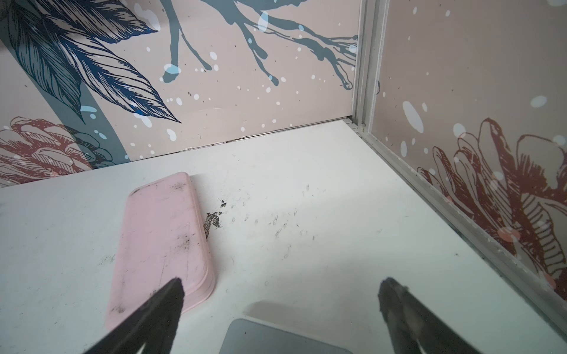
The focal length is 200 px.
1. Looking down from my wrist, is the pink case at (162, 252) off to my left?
yes
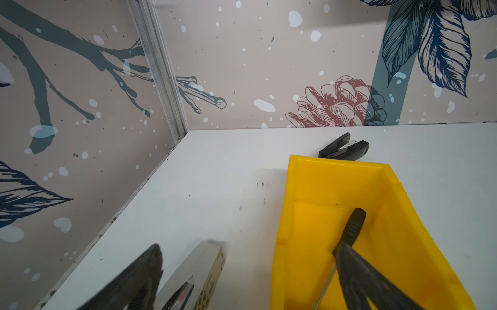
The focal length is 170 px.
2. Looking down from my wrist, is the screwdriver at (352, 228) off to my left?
no
